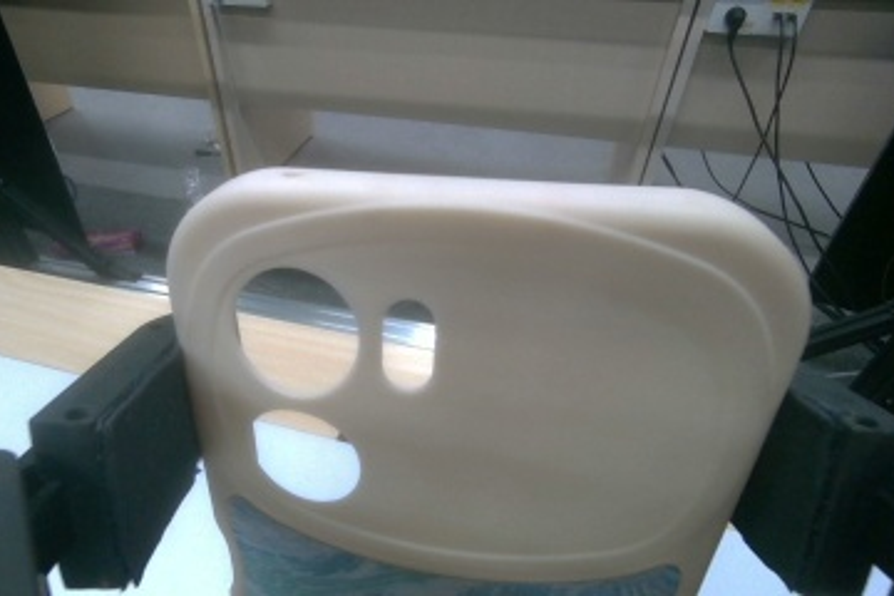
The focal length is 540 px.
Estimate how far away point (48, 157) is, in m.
1.251
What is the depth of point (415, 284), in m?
0.067
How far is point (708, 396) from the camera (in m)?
0.068
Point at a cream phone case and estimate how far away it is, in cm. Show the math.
Location: (555, 373)
Edge pixels: (189, 381), (788, 381)
Size in pixels = 788 − 189 = 599 px
Real size ≈ 8.2 cm
Distance = focal length × real size ÷ size in pixels = 540 × 8.2 ÷ 599 = 7.4 cm
